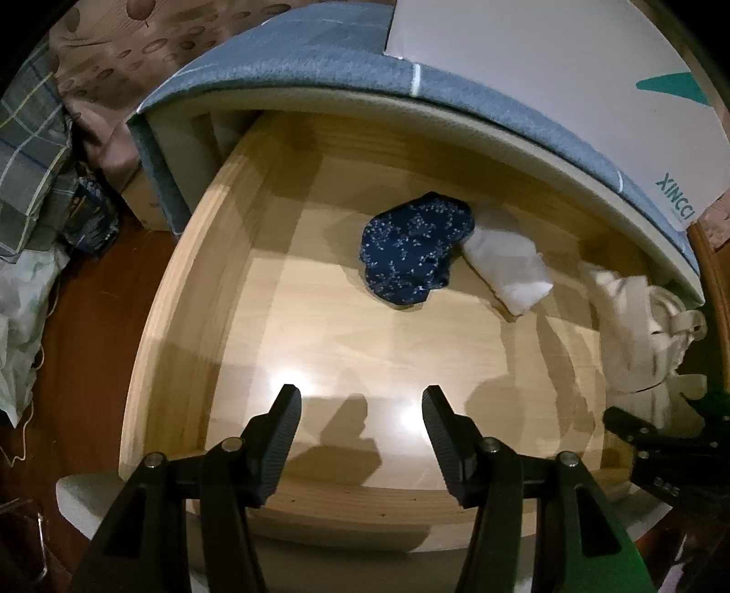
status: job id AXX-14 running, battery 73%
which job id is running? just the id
AXX-14
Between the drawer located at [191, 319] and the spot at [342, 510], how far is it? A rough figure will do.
12 cm
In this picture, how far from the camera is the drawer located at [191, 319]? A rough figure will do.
13 cm
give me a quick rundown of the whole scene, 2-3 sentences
A light wooden drawer is pulled open from a blue fabric-covered piece of furniture, with a dark blue floral cloth and a white bundle lying inside. A white box with green markings sits on top, and cream fabric hangs at the right next to some black hardware. Two black gripper fingers are in the foreground, with a dark reddish floor and more fabric off to the left.
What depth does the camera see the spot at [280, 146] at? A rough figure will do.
20 cm
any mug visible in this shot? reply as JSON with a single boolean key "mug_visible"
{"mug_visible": false}
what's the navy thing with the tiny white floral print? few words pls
a crumpled piece of cloth
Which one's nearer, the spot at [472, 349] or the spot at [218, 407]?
the spot at [218, 407]
